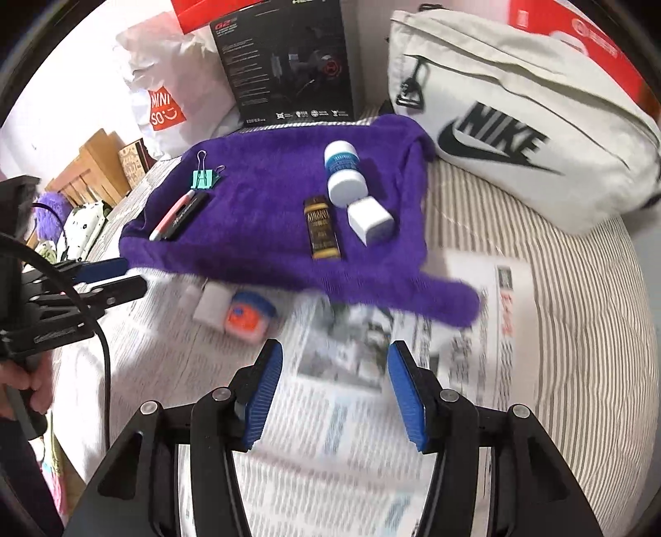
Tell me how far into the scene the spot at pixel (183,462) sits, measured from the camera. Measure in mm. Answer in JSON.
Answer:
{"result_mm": 132}
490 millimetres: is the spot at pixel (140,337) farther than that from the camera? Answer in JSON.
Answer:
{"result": false}
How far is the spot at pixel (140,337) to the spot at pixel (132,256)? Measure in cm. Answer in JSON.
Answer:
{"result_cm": 10.9}
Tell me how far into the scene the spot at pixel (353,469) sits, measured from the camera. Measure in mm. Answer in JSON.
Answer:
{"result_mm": 127}
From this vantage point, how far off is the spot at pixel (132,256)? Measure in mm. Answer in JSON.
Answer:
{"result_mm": 238}
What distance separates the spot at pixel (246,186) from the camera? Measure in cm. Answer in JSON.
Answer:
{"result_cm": 28.2}
